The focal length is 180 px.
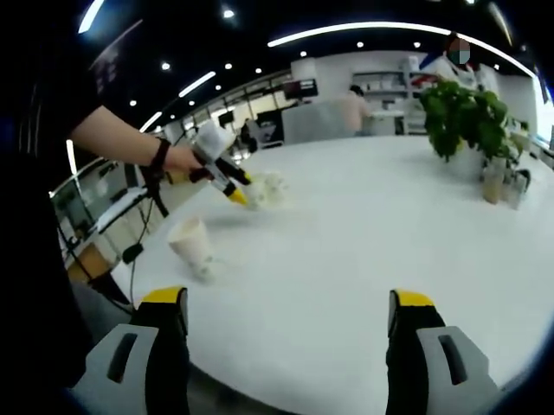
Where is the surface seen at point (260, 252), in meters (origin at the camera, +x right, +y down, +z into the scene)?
(-0.050, 0.081, 0.346)

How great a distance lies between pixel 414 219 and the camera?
12.02 inches

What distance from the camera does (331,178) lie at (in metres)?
0.565

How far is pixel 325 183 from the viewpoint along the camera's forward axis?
54.4cm

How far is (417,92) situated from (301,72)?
3207mm

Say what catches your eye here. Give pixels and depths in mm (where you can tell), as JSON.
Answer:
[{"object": "lone cup", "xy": [192, 244], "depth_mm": 264}, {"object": "white tabletop", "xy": [363, 233], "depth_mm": 318}, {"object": "potted plant", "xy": [463, 117]}]

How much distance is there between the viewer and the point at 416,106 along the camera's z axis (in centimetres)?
182.0

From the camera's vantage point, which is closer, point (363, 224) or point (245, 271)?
point (245, 271)

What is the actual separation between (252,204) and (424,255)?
41.7 cm

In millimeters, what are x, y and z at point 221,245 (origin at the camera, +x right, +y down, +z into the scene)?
(-149, 79, 399)

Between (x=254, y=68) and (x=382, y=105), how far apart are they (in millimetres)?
3737

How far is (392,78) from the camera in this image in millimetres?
3178

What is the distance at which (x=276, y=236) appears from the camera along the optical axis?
0.379 metres

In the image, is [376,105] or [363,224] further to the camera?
[376,105]

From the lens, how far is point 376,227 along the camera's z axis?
1.051ft

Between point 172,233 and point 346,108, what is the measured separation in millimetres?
1188

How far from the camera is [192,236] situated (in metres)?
0.261
